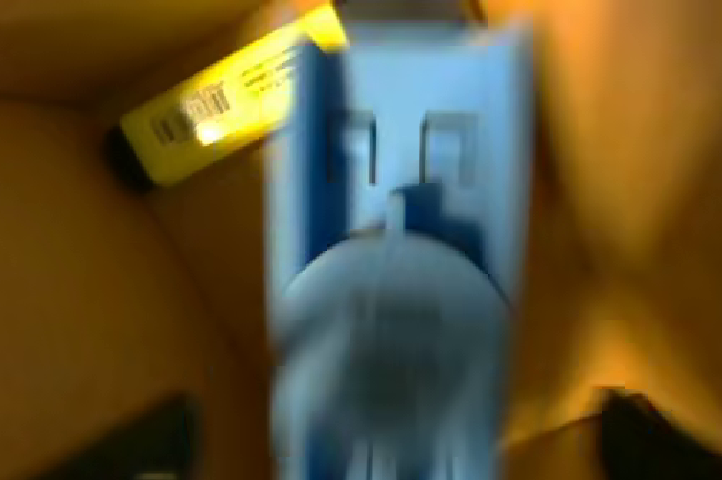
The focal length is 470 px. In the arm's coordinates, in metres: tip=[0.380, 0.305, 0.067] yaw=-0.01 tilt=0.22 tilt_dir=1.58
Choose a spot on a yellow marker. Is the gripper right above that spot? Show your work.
Yellow marker: at (222, 109)
Where the gripper would land: (393, 307)
Offset right in the picture ≈ -0.055 m
Offset up in the picture ≈ 0.068 m
Picture right, in the arm's axes = (cos(yaw), sin(yaw)) = (cos(-0.01), sin(-0.01)) = (1.000, -0.010)
Picture up, in the arm's axes = (-sin(yaw), cos(yaw)) = (0.010, 1.000)
Move = offset right × picture right + offset up × picture up = -0.055 × (1.000, -0.010) + 0.068 × (0.010, 1.000) = (-0.054, 0.069) m
Goal = tip + move = (0.380, 0.305) + (-0.054, 0.069) = (0.326, 0.374) m
Distance to move = √((-0.054)² + 0.069²) = 0.088 m
Lined up (within 0.02 m)? 0.088 ≥ 0.02, so no
